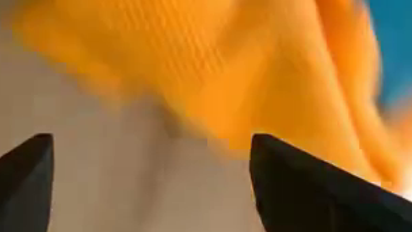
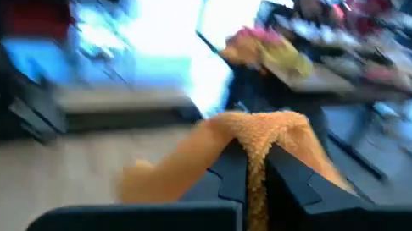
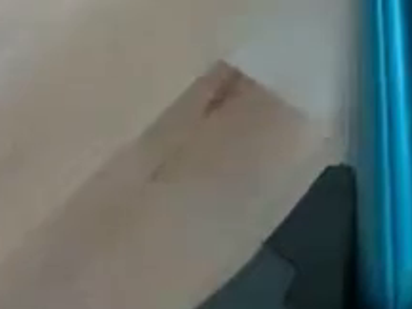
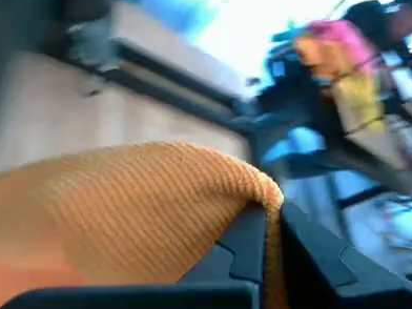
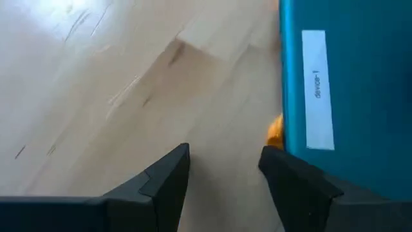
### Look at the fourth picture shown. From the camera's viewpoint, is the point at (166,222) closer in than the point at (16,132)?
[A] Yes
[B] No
[A]

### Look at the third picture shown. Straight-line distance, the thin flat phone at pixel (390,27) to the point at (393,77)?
8 mm.

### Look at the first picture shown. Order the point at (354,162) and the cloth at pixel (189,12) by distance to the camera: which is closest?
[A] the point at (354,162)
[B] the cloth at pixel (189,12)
[B]

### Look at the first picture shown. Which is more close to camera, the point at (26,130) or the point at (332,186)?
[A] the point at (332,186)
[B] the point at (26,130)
[A]

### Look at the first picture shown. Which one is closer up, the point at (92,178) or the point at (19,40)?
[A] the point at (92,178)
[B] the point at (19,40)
[B]

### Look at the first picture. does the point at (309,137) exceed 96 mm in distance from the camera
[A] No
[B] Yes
[B]

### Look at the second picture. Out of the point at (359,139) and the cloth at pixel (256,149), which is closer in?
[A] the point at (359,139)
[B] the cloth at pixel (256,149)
[B]

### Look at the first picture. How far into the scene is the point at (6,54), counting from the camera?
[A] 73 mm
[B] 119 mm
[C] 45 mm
[B]

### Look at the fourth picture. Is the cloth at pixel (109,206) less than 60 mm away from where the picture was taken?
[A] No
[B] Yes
[A]

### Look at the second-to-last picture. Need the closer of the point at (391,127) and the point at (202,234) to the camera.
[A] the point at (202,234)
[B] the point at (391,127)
[A]

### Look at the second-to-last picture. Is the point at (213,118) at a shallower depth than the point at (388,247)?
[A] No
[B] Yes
[B]

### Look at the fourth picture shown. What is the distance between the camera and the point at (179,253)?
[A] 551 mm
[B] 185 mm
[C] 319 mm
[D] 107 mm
[D]

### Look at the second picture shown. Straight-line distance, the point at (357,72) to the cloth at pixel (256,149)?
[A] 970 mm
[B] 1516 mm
[B]

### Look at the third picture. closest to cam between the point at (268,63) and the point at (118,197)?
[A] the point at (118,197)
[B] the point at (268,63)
[A]

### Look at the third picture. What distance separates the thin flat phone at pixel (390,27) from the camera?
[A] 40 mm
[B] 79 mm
[B]

